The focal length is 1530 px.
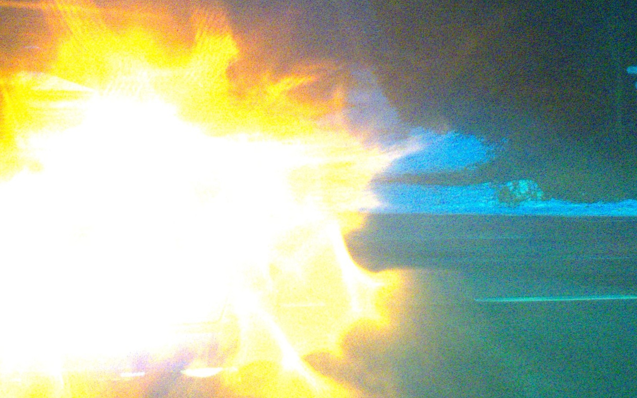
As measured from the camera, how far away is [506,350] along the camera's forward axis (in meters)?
10.8

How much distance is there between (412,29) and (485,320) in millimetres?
36750

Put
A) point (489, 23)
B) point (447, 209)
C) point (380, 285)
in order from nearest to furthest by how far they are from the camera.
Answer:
point (380, 285), point (447, 209), point (489, 23)

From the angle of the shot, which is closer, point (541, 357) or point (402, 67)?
point (541, 357)

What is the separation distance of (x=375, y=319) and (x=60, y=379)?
5.06 metres

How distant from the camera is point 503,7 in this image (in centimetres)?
4466

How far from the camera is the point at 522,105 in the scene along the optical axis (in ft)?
150

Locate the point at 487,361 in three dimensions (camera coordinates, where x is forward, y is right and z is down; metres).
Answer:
(10.17, 1.12, 1.07)

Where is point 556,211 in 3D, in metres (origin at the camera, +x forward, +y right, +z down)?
(30.83, 4.80, 0.24)

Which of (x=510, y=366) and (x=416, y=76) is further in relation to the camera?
(x=416, y=76)

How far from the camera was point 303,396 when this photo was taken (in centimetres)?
804

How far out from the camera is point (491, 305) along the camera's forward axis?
13.6m

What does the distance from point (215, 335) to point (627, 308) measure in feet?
21.6

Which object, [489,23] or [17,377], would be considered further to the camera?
[489,23]

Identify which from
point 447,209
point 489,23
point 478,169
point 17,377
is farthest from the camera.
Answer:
point 478,169

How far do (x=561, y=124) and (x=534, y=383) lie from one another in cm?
3772

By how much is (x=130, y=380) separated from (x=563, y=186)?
2554cm

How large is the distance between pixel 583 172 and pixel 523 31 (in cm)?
1361

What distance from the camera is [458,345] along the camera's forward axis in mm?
10874

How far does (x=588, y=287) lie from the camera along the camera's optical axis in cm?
1493

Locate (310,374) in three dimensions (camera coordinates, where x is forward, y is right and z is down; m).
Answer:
(9.69, -0.05, 1.10)

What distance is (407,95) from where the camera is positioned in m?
46.5

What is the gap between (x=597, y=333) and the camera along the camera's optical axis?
11492 millimetres
